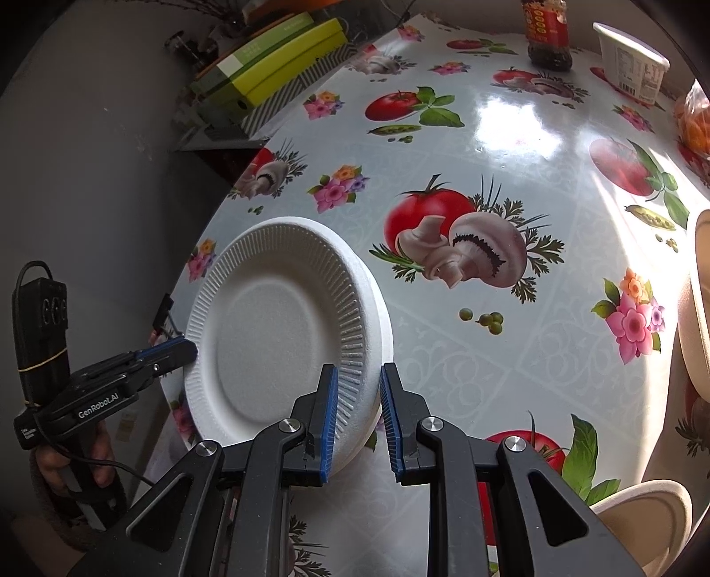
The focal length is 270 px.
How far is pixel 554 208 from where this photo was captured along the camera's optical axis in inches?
5.45

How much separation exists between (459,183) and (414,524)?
0.730 ft

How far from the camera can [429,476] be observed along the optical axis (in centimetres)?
6.5

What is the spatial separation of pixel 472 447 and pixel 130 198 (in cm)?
114.4

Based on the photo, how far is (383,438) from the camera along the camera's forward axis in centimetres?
13.6

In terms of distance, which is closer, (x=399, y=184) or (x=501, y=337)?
(x=501, y=337)

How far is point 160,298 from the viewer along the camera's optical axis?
0.96 meters

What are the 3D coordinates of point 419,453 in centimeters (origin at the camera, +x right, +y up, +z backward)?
(1.9, -4.5, -7.0)

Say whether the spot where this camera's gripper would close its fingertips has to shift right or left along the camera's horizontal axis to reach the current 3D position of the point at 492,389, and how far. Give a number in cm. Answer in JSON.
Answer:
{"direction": "right", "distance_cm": 7.0}

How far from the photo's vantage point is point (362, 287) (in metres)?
0.13

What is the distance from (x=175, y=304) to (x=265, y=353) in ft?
0.64

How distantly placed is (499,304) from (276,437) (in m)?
0.13

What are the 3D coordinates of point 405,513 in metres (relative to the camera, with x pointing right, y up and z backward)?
(0.028, -0.115, -0.114)

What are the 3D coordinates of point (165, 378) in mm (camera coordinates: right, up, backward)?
(-210, -86, -242)

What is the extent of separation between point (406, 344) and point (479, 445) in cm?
8.5

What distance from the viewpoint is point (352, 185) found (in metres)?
0.22

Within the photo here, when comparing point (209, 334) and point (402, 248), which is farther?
point (209, 334)

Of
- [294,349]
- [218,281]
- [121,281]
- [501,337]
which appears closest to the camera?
[501,337]

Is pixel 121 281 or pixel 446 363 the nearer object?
pixel 446 363

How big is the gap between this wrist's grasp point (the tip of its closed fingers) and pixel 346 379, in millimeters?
6

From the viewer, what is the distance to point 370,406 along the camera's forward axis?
4.66 inches

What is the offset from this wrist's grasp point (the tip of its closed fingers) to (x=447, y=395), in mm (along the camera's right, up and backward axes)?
(48, -13, -3)

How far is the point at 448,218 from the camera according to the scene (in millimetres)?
170

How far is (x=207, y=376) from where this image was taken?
0.19 metres

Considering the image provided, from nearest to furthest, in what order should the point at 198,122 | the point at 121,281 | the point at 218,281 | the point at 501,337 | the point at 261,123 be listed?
the point at 501,337 < the point at 218,281 < the point at 261,123 < the point at 198,122 < the point at 121,281

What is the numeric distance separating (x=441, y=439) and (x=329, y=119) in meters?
0.35

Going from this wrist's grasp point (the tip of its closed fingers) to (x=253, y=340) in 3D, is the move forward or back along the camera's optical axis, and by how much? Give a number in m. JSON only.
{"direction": "forward", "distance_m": 0.050}
